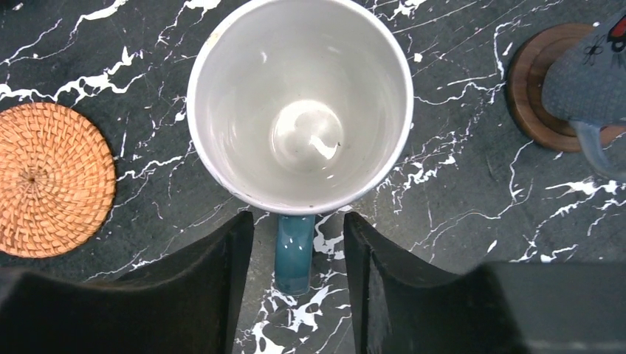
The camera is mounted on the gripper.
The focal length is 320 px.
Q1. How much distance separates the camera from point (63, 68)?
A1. approx. 8.8 in

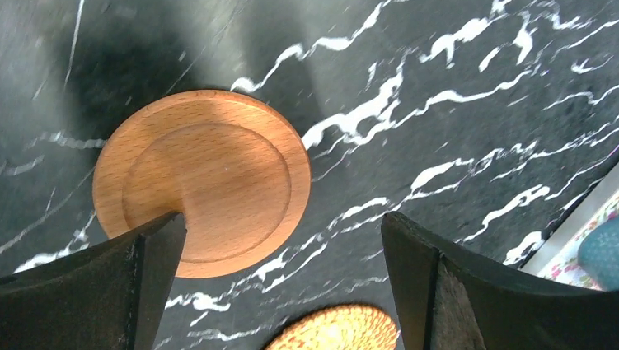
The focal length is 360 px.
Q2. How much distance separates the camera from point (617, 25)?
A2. approx. 7.6 in

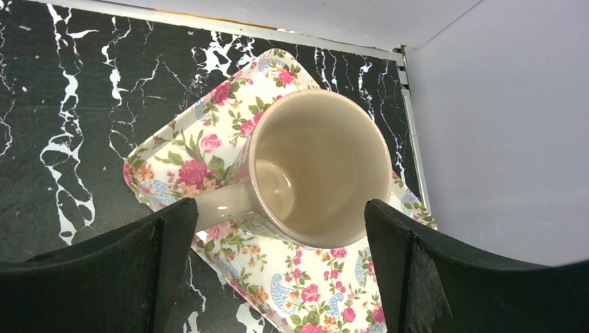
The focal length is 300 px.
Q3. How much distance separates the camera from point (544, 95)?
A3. approx. 12.1 in

